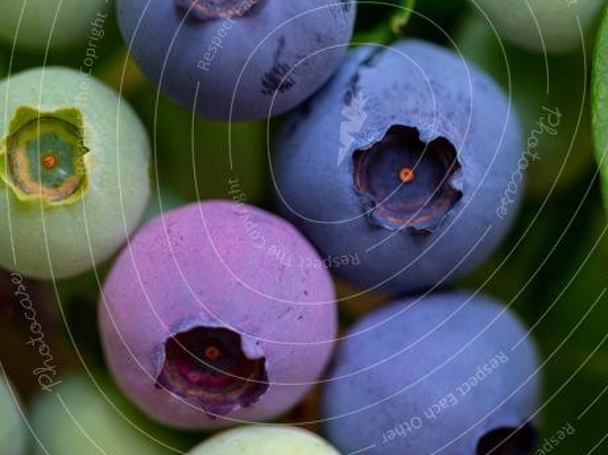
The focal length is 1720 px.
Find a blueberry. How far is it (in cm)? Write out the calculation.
Position in the image: (401, 166)
Opposite edges: (348, 280), (454, 56)
Apparent size = √((454 − 348)² + (280 − 56)²) = 248 px
Real size ≈ 1.4 cm
Distance from the camera = focal length × real size / apparent size = 1720 × 1.4 / 248 = 9.7 cm
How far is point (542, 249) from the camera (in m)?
0.115
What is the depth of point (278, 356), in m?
0.096
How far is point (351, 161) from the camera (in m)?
0.098
